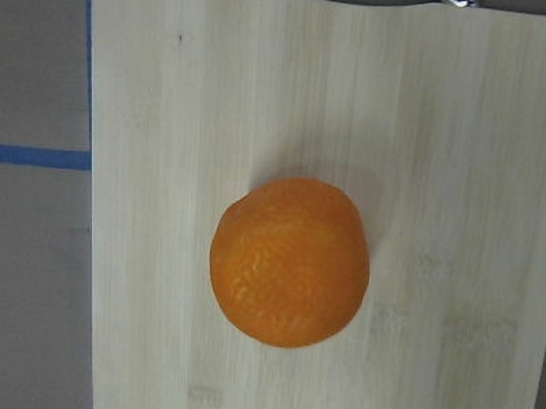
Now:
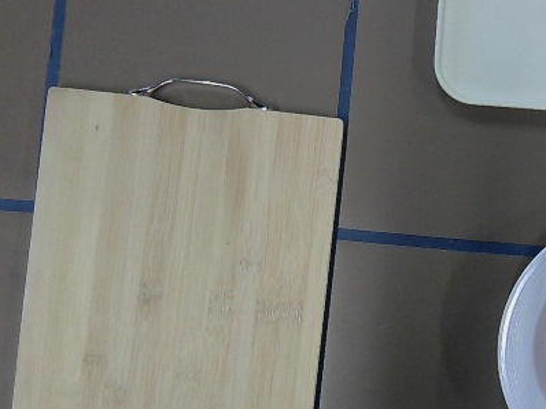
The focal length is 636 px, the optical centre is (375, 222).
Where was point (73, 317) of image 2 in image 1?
[168, 337]
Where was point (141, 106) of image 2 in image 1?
[253, 0]
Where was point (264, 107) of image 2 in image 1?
[463, 2]
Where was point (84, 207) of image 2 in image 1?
[170, 174]
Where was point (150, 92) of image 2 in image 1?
out of view
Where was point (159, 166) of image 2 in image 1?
[288, 107]
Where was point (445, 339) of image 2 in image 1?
out of view
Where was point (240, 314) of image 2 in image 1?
[419, 338]
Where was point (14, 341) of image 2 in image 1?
[85, 362]
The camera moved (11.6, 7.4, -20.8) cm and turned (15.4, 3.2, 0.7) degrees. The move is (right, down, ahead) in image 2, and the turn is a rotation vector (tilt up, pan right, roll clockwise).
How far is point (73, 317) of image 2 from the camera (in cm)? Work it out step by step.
Match in image 1: (168, 337)
Lens distortion: small
Without the rotation = (168, 337) rotated by (-15.4, -3.2, -0.7) degrees = (109, 535)
Shift in y = 535 - 317 = 218 px
Pixels from centre = 535 - 222 = 313 px
Depth = (focal length * move down - pixels from centre * move ahead) / shift = (636 * 7.4 - 313 * (-20.8)) / 218 = (4706.4 - (-6510.4)) / 218 = 11216.8 / 218 = 51.5 cm
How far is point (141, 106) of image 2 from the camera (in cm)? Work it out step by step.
Match in image 1: (253, 0)
Lens distortion: small
Without the rotation = (253, 0) rotated by (-15.4, -3.2, -0.7) degrees = (222, 179)
Shift in x = 222 - 141 = 81 px
Pixels from centre = 222 - 375 = -153 px
Depth = (focal length * move right - pixels from centre * move ahead) / shift = (636 * 11.6 - (-153) * (-20.8)) / 81 = (7377.6 - 3182.4) / 81 = 4195.2 / 81 = 51.8 cm
